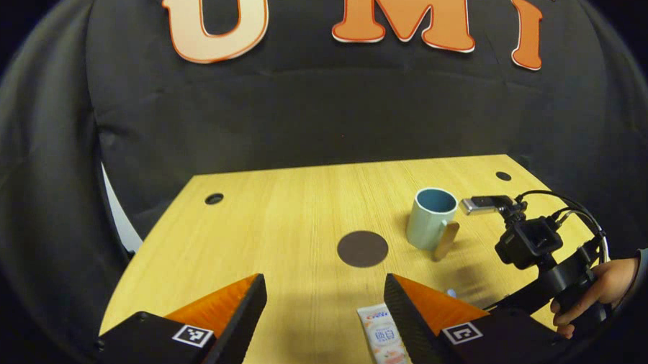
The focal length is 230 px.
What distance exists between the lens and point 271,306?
31.6 cm

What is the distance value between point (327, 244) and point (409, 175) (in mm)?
330

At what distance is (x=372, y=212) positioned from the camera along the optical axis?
1.629 feet

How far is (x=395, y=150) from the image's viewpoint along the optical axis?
0.63m

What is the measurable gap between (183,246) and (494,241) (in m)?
0.68

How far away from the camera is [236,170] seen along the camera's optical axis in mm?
666

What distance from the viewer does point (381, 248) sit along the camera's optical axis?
408 millimetres

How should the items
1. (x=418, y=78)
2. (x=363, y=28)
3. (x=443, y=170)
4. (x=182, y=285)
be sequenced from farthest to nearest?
1. (x=443, y=170)
2. (x=418, y=78)
3. (x=363, y=28)
4. (x=182, y=285)

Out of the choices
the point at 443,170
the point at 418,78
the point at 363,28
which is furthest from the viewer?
the point at 443,170

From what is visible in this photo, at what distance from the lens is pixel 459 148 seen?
616 mm

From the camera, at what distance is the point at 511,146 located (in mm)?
601

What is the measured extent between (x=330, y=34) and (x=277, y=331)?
66.3 cm

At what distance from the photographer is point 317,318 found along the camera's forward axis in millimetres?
296

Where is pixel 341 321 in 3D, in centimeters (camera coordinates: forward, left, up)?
(28.8, -2.7, -23.9)

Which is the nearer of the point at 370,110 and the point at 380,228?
the point at 380,228

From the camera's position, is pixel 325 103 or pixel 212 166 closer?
pixel 325 103

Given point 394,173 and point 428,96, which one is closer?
point 428,96

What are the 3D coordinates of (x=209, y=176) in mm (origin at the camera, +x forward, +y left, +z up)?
(694, 379, 19)

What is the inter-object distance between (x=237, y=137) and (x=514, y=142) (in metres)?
0.91

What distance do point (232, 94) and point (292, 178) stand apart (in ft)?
1.01

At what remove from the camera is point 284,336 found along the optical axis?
0.879ft

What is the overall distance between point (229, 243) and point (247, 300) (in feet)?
1.26

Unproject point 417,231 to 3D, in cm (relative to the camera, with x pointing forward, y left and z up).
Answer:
(38.1, -16.9, -10.3)
